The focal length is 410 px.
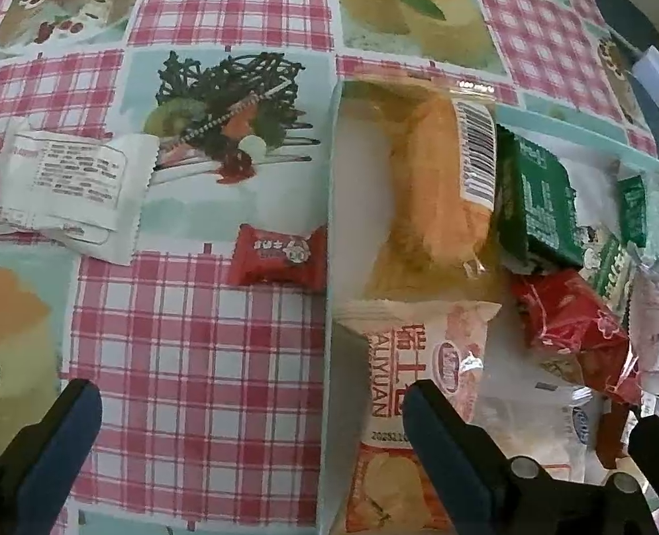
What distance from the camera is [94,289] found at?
164 millimetres

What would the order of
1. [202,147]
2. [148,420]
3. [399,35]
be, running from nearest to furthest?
[148,420], [202,147], [399,35]

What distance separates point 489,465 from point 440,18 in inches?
10.75

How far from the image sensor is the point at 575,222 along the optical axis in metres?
0.179

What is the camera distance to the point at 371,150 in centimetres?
18.6

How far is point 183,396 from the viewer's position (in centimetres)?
16.2

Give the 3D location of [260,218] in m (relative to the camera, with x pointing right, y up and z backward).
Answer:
(-0.032, 0.023, -0.186)

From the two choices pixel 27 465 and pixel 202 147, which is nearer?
pixel 27 465

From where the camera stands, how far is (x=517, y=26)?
0.257 m

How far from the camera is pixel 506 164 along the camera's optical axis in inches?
7.62

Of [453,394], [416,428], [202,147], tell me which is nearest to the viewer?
[416,428]

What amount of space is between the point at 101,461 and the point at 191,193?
0.134 m

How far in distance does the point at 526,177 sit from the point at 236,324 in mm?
155

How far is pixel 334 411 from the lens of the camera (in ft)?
0.479

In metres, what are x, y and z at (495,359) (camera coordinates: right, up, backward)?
(0.080, -0.042, -0.178)

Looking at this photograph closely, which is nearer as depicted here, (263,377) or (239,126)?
(263,377)

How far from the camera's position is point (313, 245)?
0.176 m

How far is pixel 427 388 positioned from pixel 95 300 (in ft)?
0.480

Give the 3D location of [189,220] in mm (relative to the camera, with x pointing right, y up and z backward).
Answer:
(-64, 22, -180)

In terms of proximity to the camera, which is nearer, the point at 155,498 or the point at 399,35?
the point at 155,498

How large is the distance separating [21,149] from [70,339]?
98mm

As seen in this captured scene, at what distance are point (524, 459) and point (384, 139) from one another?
0.492ft

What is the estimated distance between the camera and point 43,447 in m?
0.064
